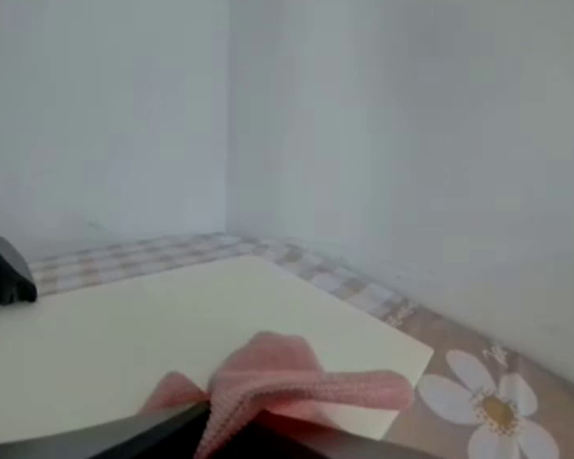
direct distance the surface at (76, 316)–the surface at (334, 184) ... 50cm.
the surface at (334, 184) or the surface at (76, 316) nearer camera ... The surface at (76, 316).
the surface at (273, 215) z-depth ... 65cm.
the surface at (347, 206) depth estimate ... 51cm.
